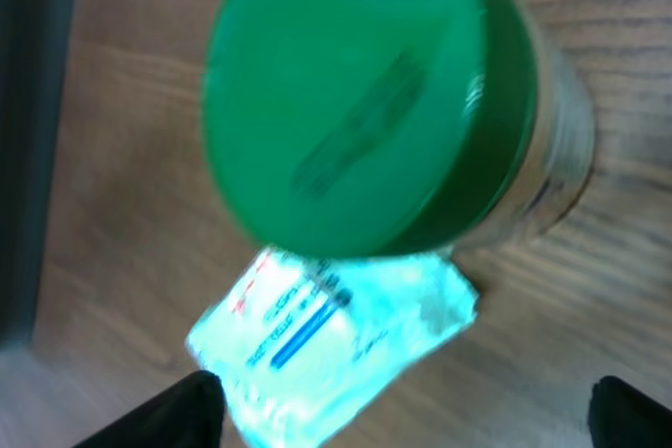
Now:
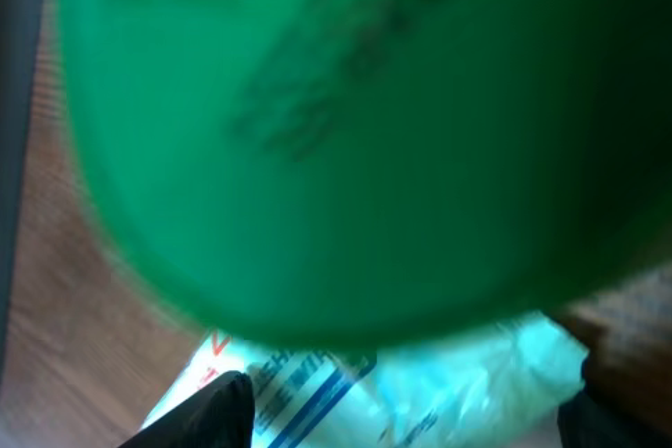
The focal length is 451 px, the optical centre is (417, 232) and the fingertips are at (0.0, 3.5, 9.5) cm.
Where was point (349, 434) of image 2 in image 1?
[332, 341]
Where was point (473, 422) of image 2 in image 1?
[409, 335]
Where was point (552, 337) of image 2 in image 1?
[462, 289]
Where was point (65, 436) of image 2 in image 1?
[100, 366]
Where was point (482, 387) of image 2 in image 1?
[417, 315]
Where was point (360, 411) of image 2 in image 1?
[340, 326]
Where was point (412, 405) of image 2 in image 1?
[373, 322]
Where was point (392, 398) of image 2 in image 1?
[362, 317]
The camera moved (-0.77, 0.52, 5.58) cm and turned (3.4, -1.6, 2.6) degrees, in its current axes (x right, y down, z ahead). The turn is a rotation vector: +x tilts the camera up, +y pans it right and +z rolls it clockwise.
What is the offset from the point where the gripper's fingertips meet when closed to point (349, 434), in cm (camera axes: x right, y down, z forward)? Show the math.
Match in image 1: (332, 341)
Lens distortion: small
Corrected for the turn = (332, 341) rotated by (-3.4, 1.6, -2.6) degrees = (349, 373)
Disparity in y = 373 − 434 = -61 px
Pixels from centre = 373 − 232 = 141 px
Depth = (focal length × move down − pixels from centre × move ahead) ÷ disparity = (451 × 0.52 − 141 × 5.58) ÷ (-61) = (234.52 − 786.78) ÷ (-61) = -552.26 ÷ (-61) = 9.1 cm
Right of the camera = (x − centre x) × depth ÷ focal length = (349 − 417) × 9.1 ÷ 451 = -1.4 cm
Down from the camera = (y − centre y) × depth ÷ focal length = (434 − 232) × 9.1 ÷ 451 = 4.1 cm
From the fingertips = (right, down, depth) − fingertips = (-1.4, 4.1, 9.1) − (0.0, 3.5, 9.5) = (-1.4, 0.6, -0.4) cm
Between the fingers? yes
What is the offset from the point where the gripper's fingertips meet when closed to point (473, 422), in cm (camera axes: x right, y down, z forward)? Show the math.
Match in image 1: (409, 335)
Lens distortion: small
Corrected for the turn = (409, 335) rotated by (-3.4, 1.6, -2.6) degrees = (427, 364)
Disparity in y = 364 − 422 = -58 px
Pixels from centre = 364 − 232 = 132 px
Depth = (focal length × move down − pixels from centre × move ahead) ÷ disparity = (451 × 0.52 − 132 × 5.58) ÷ (-58) = (234.52 − 736.56) ÷ (-58) = -502.04 ÷ (-58) = 8.7 cm
Right of the camera = (x − centre x) × depth ÷ focal length = (473 − 417) × 8.7 ÷ 451 = 1.1 cm
Down from the camera = (y − centre y) × depth ÷ focal length = (422 − 232) × 8.7 ÷ 451 = 3.7 cm
From the fingertips = (right, down, depth) − fingertips = (1.1, 3.7, 8.7) − (0.0, 3.5, 9.5) = (1.1, 0.2, -0.8) cm
Between the fingers? yes
